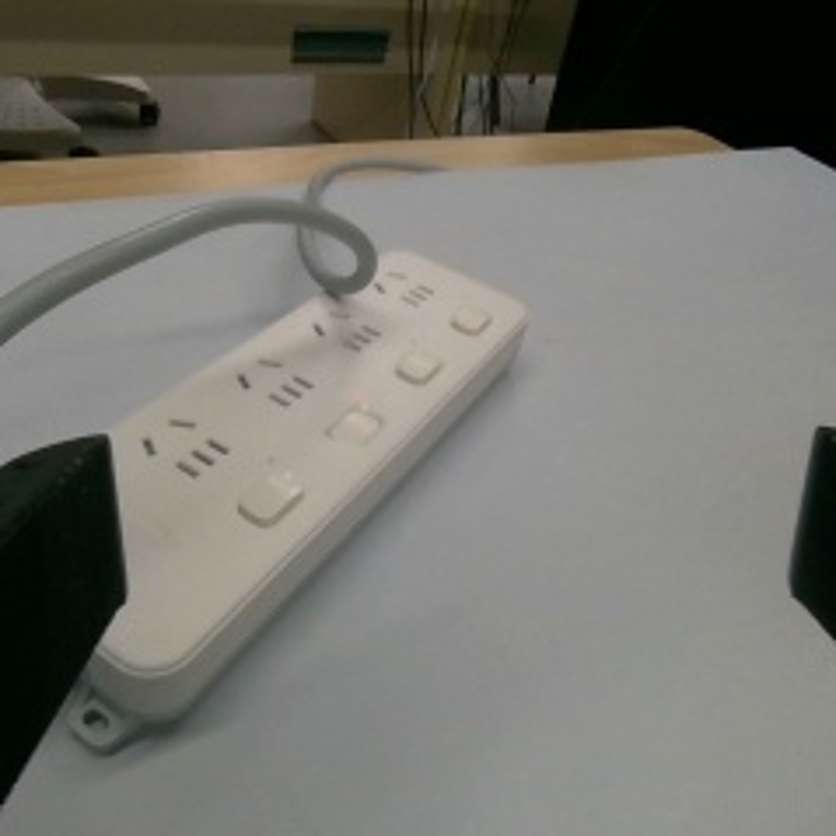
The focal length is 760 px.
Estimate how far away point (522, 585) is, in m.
0.241
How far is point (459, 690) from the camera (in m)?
0.209
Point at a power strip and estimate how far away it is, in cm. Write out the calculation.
Location: (278, 445)
Endpoints: (165, 396), (331, 551)
Apparent size = sqrt((331 - 165)^2 + (551 - 396)^2) = 227 px
True size ≈ 7.2 cm
Depth = focal length * true size / apparent size = 760 * 7.2 / 227 = 24.1 cm
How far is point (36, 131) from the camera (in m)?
1.665
